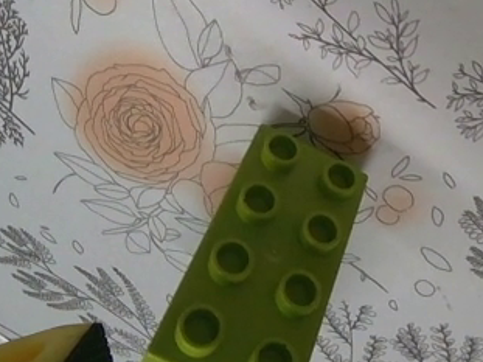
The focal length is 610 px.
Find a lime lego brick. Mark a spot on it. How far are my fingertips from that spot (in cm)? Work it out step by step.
Where the fingertips would meet: pixel (315, 348), depth ≈ 9.3 cm
Lime lego brick: pixel (232, 344), depth ≈ 12.1 cm
Forward = object depth − fingertip depth = 12.1 − 9.3 = 2.8 cm
Right of the fingertips ≈ -1.6 cm
Down from the fingertips ≈ 1.0 cm
Total distance = √(forward² + right² + down²) = √(2.8² + (-1.6)² + 1.0²) = 3.4 cm
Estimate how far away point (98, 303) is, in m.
0.207
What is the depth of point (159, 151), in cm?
17.5
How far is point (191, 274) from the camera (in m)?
0.126
